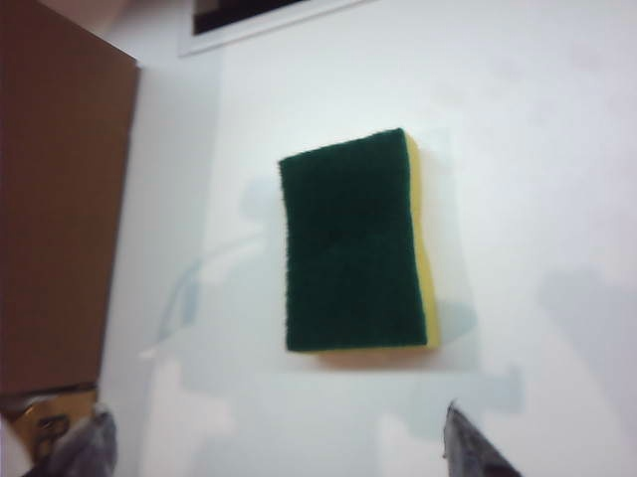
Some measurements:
**How far left or right should I steer the arm to line up with the sponge at (357, 254), in inches? No need to be exact.**
1 in right

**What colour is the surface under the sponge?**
White

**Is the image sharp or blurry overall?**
Blurry

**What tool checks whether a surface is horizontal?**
A spirit level

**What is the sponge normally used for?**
It is used for scrubbing and cleaning dishes or surfaces.

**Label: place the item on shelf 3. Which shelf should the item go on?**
Shelf 3

